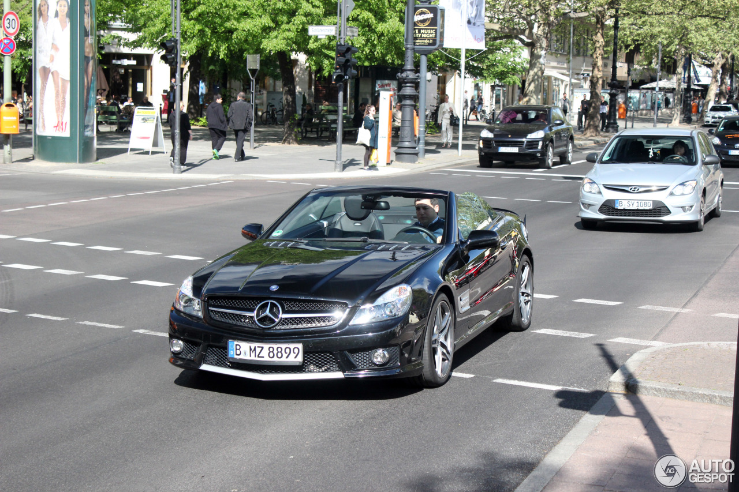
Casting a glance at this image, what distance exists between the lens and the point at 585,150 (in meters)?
36.8

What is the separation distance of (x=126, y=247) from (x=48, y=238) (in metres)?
1.50

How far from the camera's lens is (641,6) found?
39.8 metres

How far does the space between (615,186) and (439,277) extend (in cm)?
890

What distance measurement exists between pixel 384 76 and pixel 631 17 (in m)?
12.5

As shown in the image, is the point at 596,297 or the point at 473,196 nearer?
the point at 473,196

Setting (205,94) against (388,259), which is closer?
(388,259)

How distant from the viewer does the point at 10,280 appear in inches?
401

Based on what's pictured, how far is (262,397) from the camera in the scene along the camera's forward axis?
19.6 ft

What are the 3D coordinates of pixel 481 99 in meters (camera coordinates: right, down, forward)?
(7.69, -10.10, 62.03)

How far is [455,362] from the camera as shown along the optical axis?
6.95 metres

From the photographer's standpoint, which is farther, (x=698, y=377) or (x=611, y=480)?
(x=698, y=377)

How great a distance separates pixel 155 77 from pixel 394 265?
53.8 metres

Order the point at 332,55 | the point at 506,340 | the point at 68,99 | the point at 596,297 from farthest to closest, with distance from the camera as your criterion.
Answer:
the point at 332,55, the point at 68,99, the point at 596,297, the point at 506,340

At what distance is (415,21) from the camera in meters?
28.2

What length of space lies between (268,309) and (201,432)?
85 cm

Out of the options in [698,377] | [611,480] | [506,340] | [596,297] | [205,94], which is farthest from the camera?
[205,94]

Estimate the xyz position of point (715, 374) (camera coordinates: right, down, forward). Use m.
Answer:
(2.34, 0.87, 6.11)

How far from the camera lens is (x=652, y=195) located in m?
14.1

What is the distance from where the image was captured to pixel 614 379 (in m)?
6.04

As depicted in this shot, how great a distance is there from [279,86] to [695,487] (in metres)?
51.9

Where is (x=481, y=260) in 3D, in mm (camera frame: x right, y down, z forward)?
(872, 113, 7031)

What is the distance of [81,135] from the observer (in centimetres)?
2480
